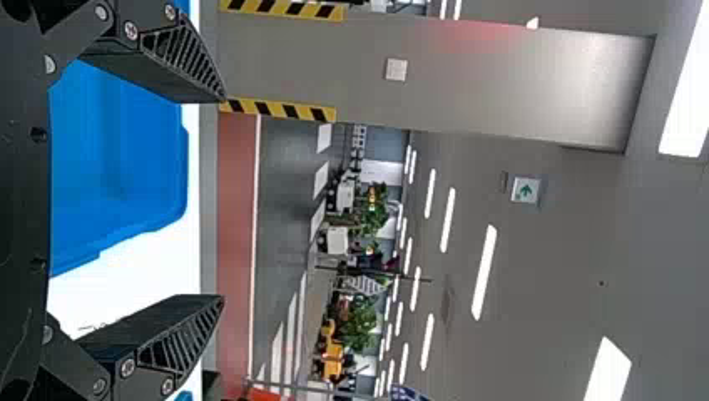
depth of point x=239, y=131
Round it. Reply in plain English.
3.0 metres from the camera.
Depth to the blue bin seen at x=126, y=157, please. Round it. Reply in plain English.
0.5 metres, roughly.
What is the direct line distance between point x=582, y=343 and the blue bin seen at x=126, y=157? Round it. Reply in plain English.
My estimate is 3.0 metres.
